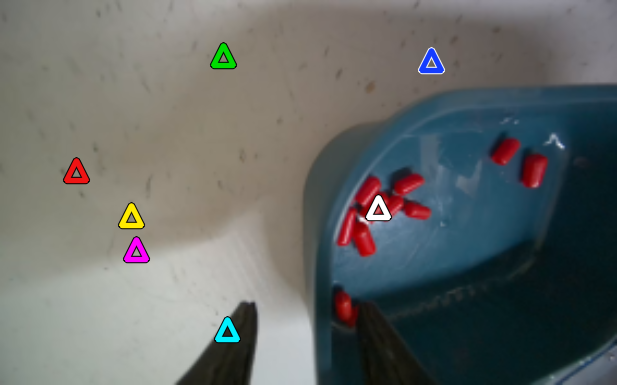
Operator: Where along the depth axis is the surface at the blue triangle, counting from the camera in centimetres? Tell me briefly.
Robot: Depth: 12.4 centimetres.
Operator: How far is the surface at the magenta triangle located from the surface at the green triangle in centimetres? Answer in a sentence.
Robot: I get 10.0 centimetres.
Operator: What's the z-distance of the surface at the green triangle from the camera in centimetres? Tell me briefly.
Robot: Close to 9.7 centimetres.
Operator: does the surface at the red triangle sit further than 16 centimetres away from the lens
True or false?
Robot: False
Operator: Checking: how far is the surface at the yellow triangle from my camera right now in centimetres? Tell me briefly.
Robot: Roughly 10.5 centimetres.
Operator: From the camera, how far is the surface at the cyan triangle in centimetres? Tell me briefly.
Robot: 7.7 centimetres or so.
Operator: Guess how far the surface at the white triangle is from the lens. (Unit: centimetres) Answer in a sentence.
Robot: It's about 13.3 centimetres away.
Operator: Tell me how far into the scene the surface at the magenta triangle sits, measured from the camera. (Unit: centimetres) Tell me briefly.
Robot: Roughly 11.0 centimetres.
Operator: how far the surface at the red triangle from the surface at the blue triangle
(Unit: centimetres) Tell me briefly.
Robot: approx 18.7 centimetres
